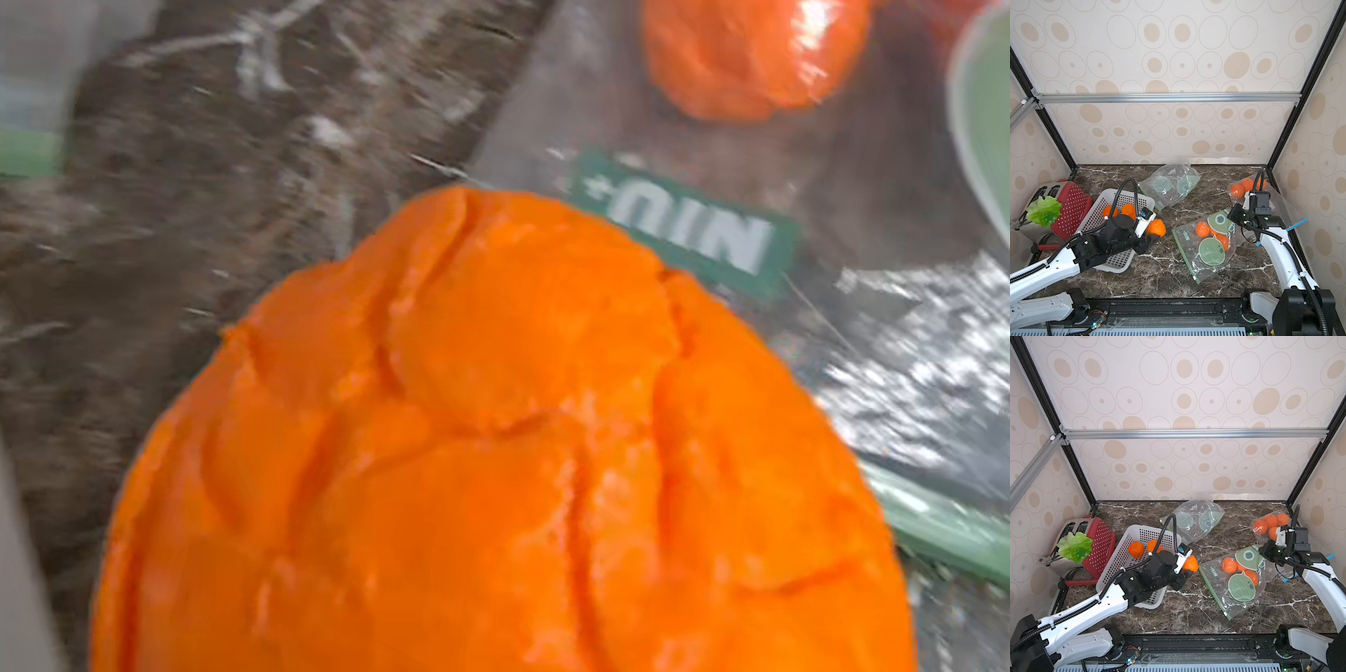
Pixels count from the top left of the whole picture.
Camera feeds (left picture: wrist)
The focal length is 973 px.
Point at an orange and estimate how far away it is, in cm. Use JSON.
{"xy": [509, 619], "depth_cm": 6.6}
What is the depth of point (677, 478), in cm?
7.5
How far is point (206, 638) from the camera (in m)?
0.071
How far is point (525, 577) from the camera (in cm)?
6.7
